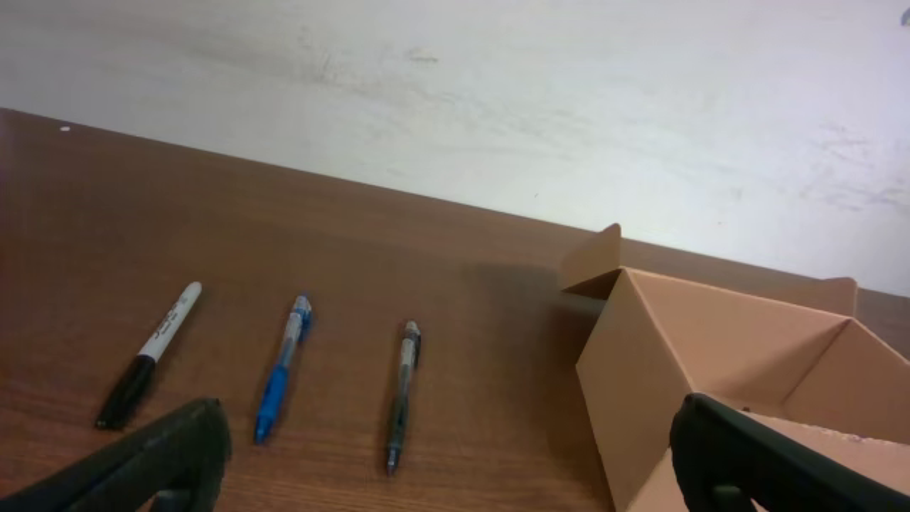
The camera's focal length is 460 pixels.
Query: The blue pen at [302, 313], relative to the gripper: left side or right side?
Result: I'm going with left.
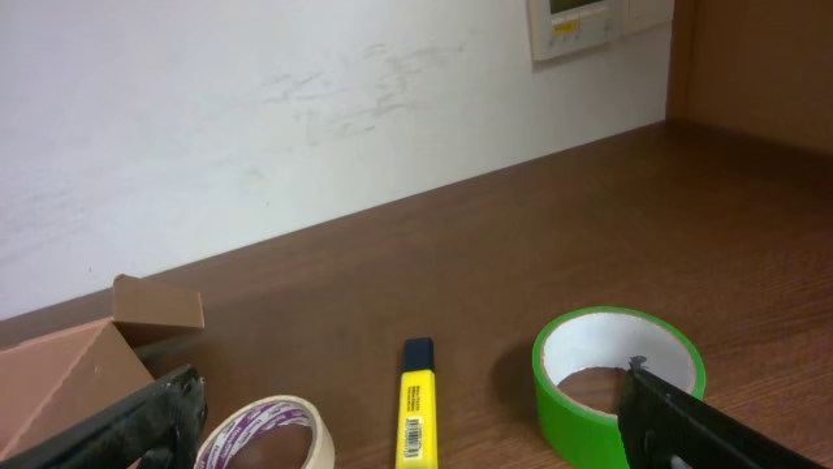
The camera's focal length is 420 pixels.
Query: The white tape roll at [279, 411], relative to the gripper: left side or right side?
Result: I'm going with left.
